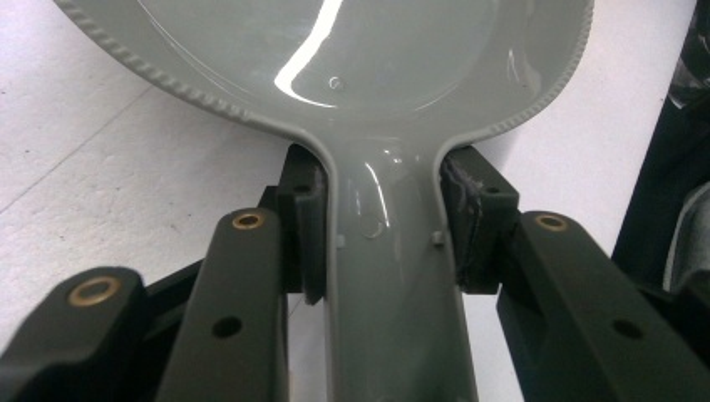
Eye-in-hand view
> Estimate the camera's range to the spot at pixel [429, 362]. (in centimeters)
~8.0cm
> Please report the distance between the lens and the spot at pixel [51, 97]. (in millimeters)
~125mm
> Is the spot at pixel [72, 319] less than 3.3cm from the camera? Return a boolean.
False
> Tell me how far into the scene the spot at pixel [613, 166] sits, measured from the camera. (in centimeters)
~18.1cm
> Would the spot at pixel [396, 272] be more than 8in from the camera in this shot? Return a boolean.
False
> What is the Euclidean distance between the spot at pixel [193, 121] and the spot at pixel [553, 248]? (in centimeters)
~12.4cm
